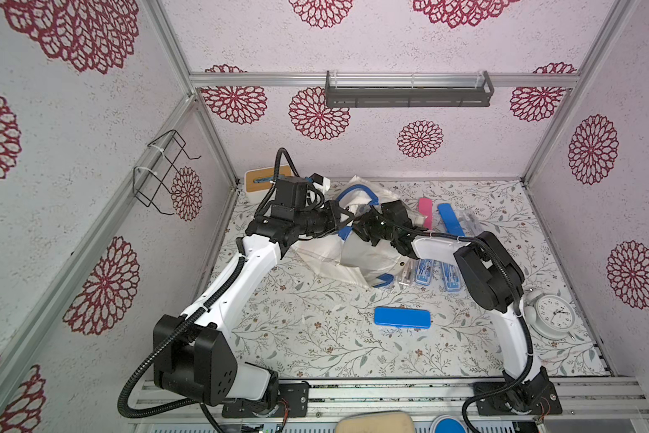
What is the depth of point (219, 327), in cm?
42.9
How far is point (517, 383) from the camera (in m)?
0.642
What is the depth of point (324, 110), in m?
1.051
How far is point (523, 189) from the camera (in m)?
1.236
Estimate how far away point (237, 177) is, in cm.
126.8
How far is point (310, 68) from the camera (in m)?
0.938
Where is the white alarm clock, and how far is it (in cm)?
(557, 321), 84.2 cm
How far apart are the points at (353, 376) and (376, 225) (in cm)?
39.7
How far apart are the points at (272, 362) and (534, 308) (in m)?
0.724
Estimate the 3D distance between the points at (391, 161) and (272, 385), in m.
0.855
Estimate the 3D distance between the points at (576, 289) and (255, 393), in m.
0.981
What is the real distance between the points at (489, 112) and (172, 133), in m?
0.985
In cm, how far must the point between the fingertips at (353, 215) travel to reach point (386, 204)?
10.4
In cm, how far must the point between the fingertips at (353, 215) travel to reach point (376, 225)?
12.0
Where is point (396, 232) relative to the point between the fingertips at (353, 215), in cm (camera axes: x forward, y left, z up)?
2.2, -11.3, -4.5
